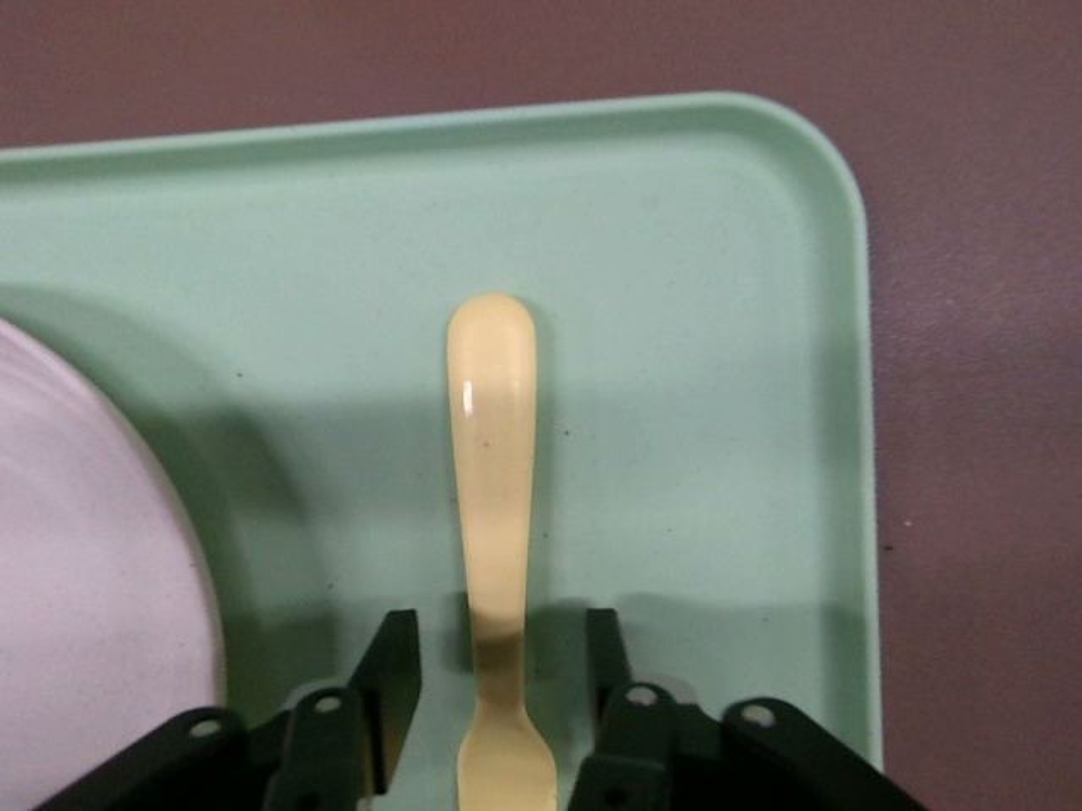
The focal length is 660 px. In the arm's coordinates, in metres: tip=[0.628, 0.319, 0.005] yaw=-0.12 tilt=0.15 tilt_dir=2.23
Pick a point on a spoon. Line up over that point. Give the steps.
Spoon: pixel (504, 759)
Where the gripper would land: (501, 646)
Offset right in the image ~ 0.001 m
Offset up in the image ~ -0.026 m
Image right, in the arm's axes = (cos(yaw), sin(yaw)) = (cos(-0.12), sin(-0.12)) = (0.993, -0.120)
Image up, in the arm's axes = (-sin(yaw), cos(yaw)) = (0.120, 0.993)
Move = offset right * image right + offset up * image up = 0.001 * (0.993, -0.120) + (-0.026) * (0.120, 0.993) = (-0.002, -0.026) m
Target = tip + move = (0.628, 0.319) + (-0.002, -0.026) = (0.626, 0.293) m
Distance to move = sqrt((-0.002)**2 + (-0.026)**2) = 0.026 m
Lined up already (within 0.02 m)? 0.026 >= 0.02, so no
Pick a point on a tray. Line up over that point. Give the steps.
Tray: pixel (257, 288)
Where the gripper would land: (501, 646)
Offset right in the image ~ -0.062 m
Offset up in the image ~ 0.092 m
Image right, in the arm's axes = (cos(yaw), sin(yaw)) = (cos(-0.12), sin(-0.12)) = (0.993, -0.120)
Image up, in the arm's axes = (-sin(yaw), cos(yaw)) = (0.120, 0.993)
Move = offset right * image right + offset up * image up = -0.062 * (0.993, -0.120) + 0.092 * (0.120, 0.993) = (-0.051, 0.099) m
Target = tip + move = (0.628, 0.319) + (-0.051, 0.099) = (0.577, 0.418) m
Distance to move = sqrt((-0.051)**2 + 0.099**2) = 0.111 m
Lined up already (within 0.02 m)? 0.111 >= 0.02, so no
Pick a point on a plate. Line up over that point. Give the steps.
Plate: pixel (110, 649)
Where the gripper would land: (501, 646)
Offset right in the image ~ -0.104 m
Offset up in the image ~ -0.003 m
Image right, in the arm's axes = (cos(yaw), sin(yaw)) = (cos(-0.12), sin(-0.12)) = (0.993, -0.120)
Image up, in the arm's axes = (-sin(yaw), cos(yaw)) = (0.120, 0.993)
Move = offset right * image right + offset up * image up = -0.104 * (0.993, -0.120) + (-0.003) * (0.120, 0.993) = (-0.104, 0.010) m
Target = tip + move = (0.628, 0.319) + (-0.104, 0.010) = (0.524, 0.329) m
Distance to move = sqrt((-0.104)**2 + 0.010**2) = 0.104 m
Lined up already (within 0.02 m)? 0.104 >= 0.02, so no
